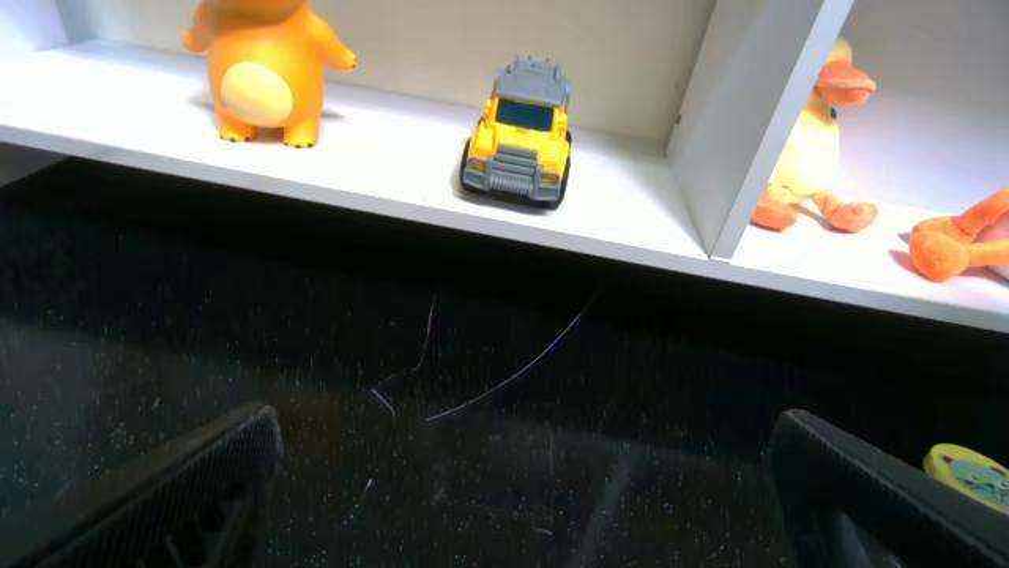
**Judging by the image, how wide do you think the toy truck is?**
Approximately 5.2 centimeters

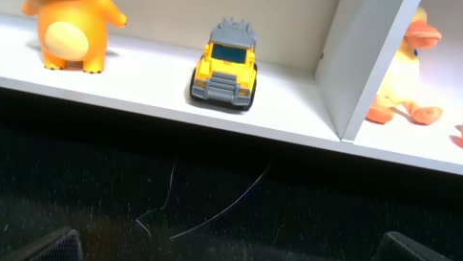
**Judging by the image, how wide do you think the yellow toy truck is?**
Approximately 5.2 centimeters

